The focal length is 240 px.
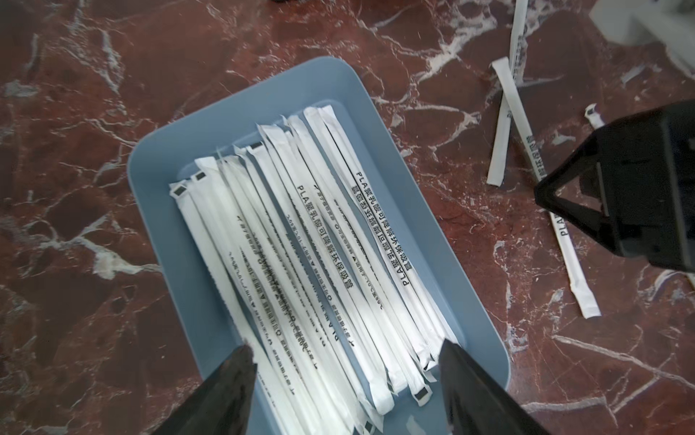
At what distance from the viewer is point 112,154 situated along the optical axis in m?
0.220

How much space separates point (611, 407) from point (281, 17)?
0.444 m

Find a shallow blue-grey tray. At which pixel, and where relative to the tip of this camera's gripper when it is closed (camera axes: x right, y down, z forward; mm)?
(158, 210), offset (-143, -54, 90)

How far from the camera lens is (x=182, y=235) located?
7.73 inches

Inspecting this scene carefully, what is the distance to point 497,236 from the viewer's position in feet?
0.724

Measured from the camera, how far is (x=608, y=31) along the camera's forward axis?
26.2 centimetres

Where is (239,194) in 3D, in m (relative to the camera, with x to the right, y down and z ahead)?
(-0.091, -0.017, 0.206)

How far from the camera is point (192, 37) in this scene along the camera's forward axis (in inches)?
9.56

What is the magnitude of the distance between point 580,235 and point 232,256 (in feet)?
1.006

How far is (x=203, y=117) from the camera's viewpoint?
18.9 cm

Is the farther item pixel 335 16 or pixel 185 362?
pixel 335 16

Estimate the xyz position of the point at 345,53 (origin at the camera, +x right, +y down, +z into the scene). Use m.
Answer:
(-0.001, -0.154, 0.246)

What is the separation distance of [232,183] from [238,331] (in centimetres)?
11.3

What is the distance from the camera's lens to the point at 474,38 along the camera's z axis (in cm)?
25.5

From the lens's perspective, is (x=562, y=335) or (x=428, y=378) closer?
(x=428, y=378)

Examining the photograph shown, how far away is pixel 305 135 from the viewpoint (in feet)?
0.718

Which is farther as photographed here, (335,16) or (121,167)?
(335,16)

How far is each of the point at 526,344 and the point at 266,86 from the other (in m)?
0.294
